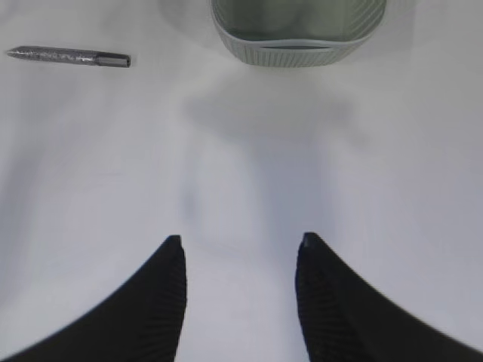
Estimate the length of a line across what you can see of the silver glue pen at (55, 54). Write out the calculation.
Real size ≈ 13.3 cm
Edges: (7, 51), (131, 61)
Size in the image = √((131 - 7)² + (61 - 51)²) = 124 px
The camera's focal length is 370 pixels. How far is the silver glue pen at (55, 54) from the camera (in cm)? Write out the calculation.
Distance = focal length × real size / size in the image = 370 × 13.3 / 124 = 39.7 cm
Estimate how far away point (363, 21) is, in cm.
35.0
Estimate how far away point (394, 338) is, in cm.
6.6
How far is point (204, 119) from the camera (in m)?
0.40
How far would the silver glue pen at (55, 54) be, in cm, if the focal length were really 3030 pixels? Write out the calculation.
Distance = focal length × real size / size in the image = 3030 × 13.3 / 124 = 325.0 cm
